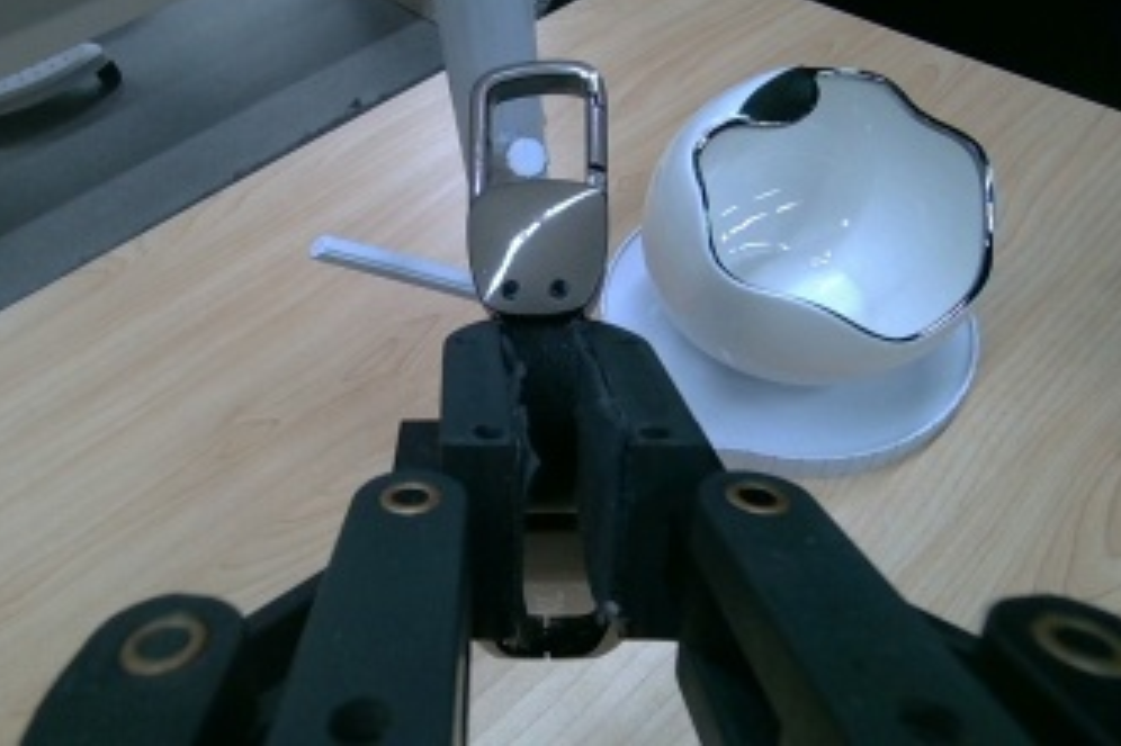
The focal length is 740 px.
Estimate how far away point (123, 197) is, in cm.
149.2
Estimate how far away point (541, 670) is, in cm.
27.4
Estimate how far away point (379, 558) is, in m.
0.065
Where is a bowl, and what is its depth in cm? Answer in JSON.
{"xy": [815, 231], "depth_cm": 34.6}
